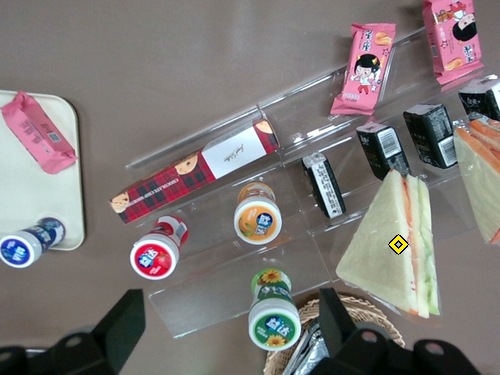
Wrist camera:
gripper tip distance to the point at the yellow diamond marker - 21 cm
